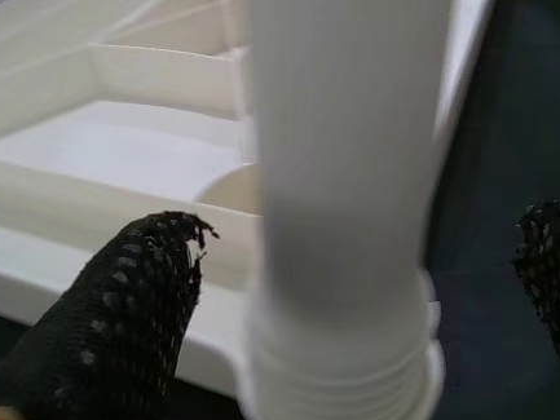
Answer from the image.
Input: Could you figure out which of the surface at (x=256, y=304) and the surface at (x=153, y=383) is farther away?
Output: the surface at (x=256, y=304)
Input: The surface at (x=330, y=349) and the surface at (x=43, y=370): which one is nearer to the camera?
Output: the surface at (x=43, y=370)
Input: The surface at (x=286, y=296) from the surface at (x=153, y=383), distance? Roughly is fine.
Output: approximately 1 inch
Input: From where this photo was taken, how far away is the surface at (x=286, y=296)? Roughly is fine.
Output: approximately 4 inches
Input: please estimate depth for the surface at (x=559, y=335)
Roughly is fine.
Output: approximately 3 inches
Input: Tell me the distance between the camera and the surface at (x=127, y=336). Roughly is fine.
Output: approximately 3 inches
